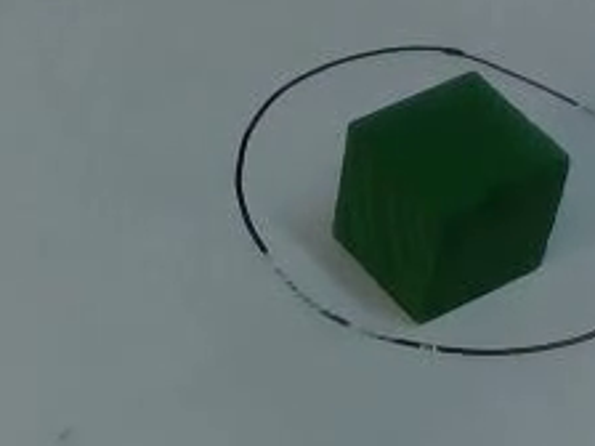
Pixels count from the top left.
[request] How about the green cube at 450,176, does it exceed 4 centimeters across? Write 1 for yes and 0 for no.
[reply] 1
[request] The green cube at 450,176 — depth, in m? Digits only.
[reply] 0.489
